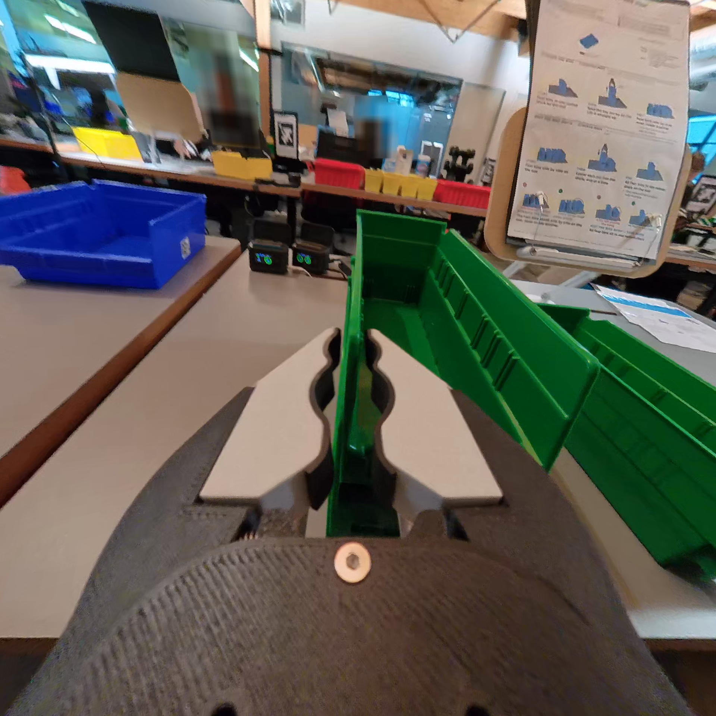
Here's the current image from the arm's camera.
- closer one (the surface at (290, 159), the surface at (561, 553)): The surface at (561, 553).
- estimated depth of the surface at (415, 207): 1885 millimeters.
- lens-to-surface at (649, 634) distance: 201 millimeters.
